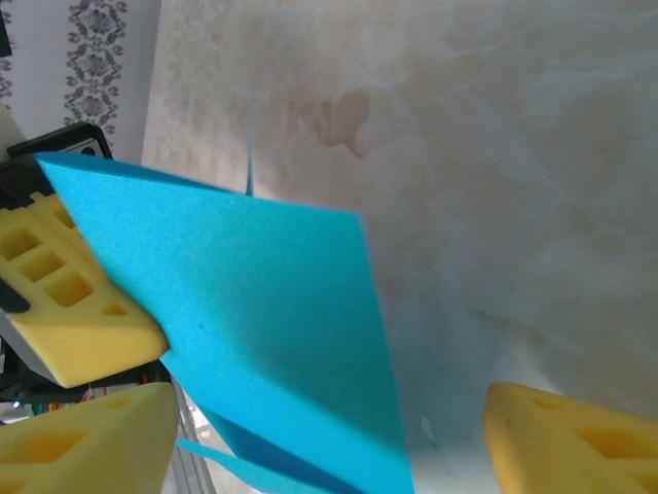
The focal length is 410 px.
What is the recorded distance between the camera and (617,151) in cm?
9.1

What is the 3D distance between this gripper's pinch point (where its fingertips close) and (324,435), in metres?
0.01

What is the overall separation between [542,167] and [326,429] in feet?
0.28

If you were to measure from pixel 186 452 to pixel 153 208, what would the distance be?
1.088 ft

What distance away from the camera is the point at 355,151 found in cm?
17.3

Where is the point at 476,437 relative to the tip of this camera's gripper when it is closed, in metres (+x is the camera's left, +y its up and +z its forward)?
(-0.043, -0.019, 0.025)

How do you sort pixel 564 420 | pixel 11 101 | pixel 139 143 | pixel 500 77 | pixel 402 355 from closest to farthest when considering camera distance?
1. pixel 564 420
2. pixel 500 77
3. pixel 402 355
4. pixel 11 101
5. pixel 139 143

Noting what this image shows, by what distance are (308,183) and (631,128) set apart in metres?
0.14

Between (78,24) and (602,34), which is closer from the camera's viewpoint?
(602,34)

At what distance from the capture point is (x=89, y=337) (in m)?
0.12

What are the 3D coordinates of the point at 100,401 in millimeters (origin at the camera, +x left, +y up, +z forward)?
(46, -30, 80)

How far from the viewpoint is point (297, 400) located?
0.09m

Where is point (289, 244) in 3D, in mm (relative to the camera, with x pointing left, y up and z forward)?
(6, 1, 62)

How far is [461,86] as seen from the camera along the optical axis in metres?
0.13

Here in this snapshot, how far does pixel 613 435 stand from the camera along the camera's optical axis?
0.232 ft

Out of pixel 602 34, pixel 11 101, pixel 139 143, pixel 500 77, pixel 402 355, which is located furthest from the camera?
pixel 139 143

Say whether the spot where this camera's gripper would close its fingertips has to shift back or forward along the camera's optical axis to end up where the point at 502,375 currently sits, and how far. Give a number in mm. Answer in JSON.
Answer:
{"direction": "forward", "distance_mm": 19}

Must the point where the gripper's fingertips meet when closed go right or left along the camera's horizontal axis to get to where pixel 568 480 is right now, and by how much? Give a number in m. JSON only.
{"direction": "right", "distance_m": 0.036}

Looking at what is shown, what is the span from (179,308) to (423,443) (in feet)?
0.30

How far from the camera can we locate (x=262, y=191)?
248mm

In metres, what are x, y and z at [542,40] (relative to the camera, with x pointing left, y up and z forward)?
(-0.057, 0.056, 0.106)

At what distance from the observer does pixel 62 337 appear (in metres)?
0.11

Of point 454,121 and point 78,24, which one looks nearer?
point 454,121

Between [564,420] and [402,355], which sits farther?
[402,355]

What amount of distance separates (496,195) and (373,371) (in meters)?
0.07

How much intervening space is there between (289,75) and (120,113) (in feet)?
1.70

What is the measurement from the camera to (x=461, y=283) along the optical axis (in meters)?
0.12
